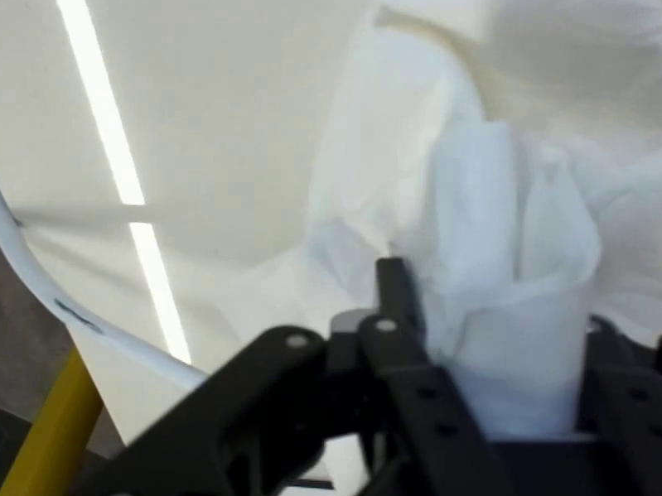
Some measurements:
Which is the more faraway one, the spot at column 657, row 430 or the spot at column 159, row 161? the spot at column 159, row 161
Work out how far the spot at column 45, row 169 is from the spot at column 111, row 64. 6.0 cm
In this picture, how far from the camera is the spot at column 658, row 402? 9.4 cm
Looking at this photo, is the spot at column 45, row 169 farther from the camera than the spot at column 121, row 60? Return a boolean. true
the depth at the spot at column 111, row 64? 20.1 cm
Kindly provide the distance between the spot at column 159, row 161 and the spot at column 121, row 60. 4.1 cm
